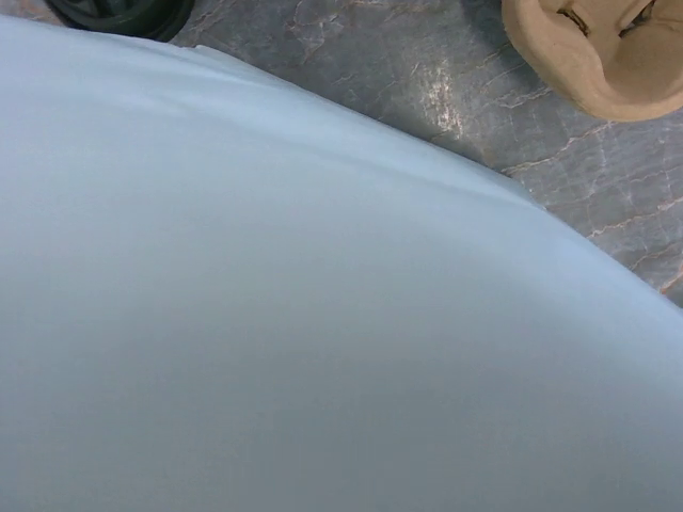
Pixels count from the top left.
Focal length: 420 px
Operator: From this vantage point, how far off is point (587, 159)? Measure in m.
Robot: 0.259
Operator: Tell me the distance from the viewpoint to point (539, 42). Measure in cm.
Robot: 18.1
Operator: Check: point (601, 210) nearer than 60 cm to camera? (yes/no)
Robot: yes
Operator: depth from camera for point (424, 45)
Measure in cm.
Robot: 23.5
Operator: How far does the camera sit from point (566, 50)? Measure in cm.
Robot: 18.2
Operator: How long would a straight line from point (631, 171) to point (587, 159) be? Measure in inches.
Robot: 1.2
